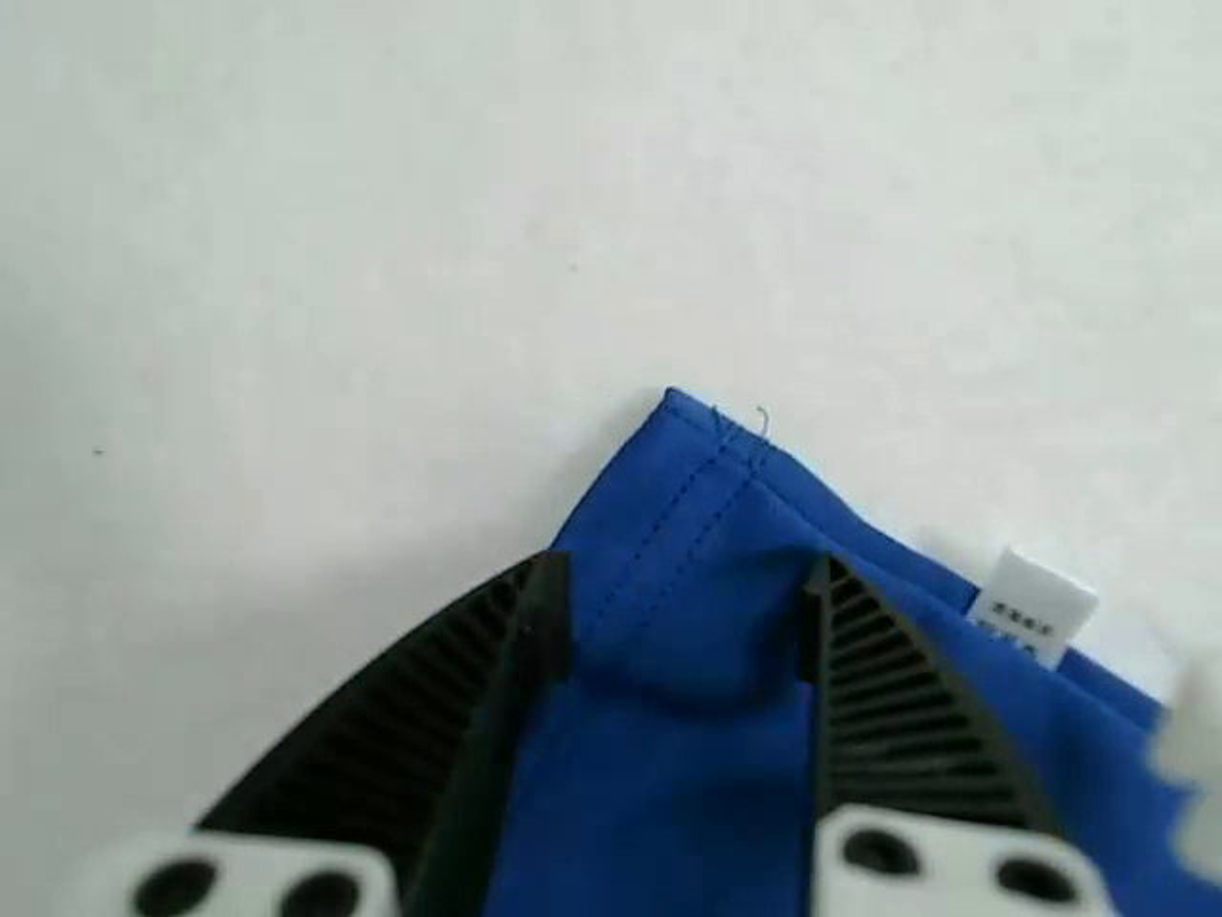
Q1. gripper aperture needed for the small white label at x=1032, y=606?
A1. It's about 0.016 m across.

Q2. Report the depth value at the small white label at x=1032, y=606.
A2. Approximately 0.138 m.

